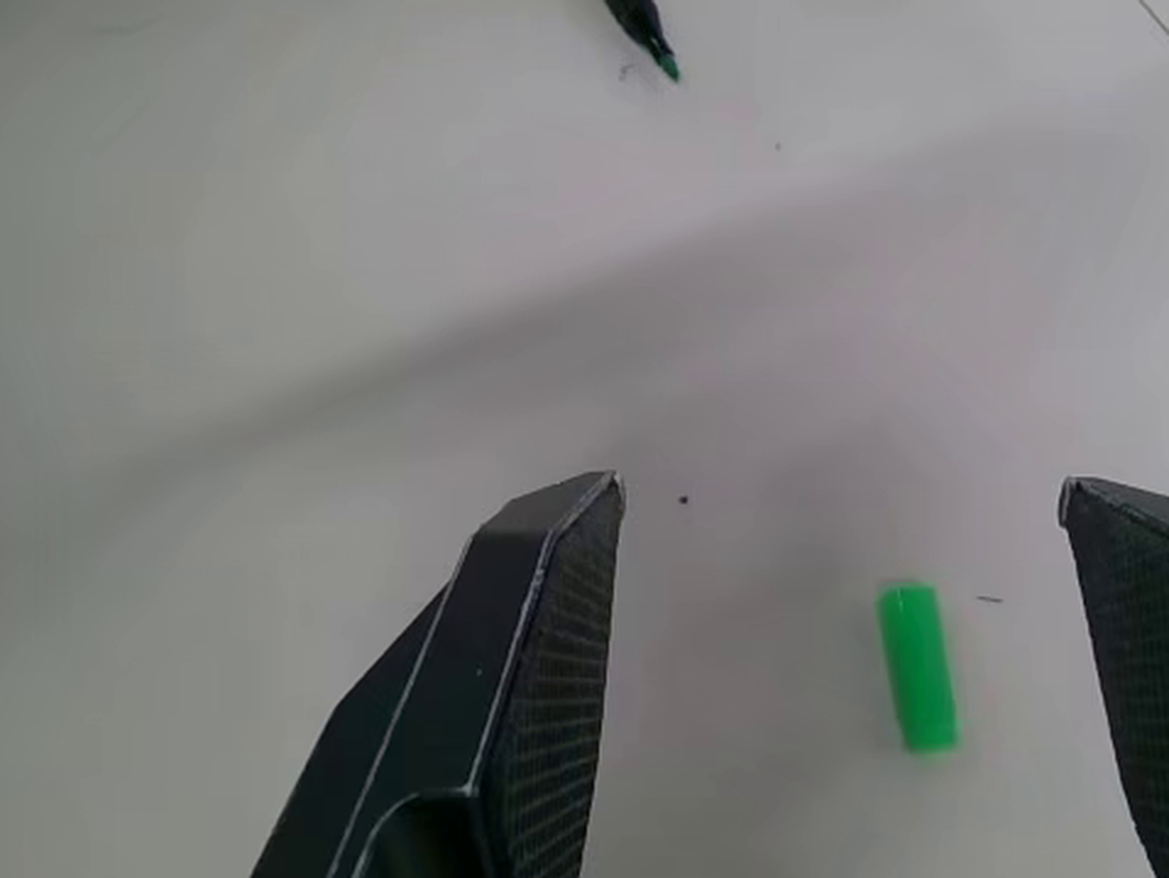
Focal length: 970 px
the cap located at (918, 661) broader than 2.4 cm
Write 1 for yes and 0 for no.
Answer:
0
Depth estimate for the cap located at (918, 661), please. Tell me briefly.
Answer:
17.4 cm, roughly.
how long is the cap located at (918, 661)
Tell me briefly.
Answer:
Roughly 3.2 cm.
